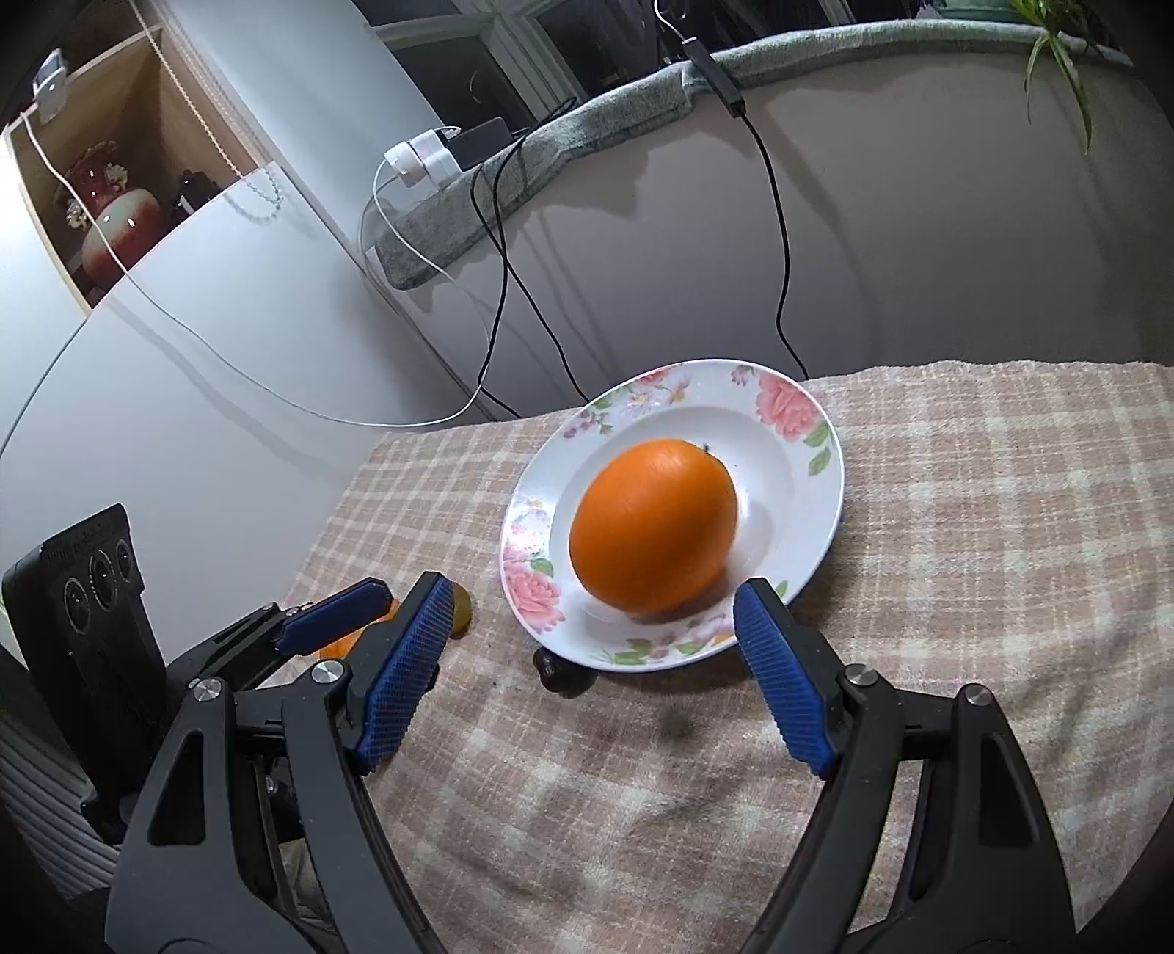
**Question:** Is the breadth of the big orange smaller than 20 millimetres?
**Answer:** nope

**Question:** Which sits in front relative to the camera, the big orange or the flowered plate?
**Answer:** the big orange

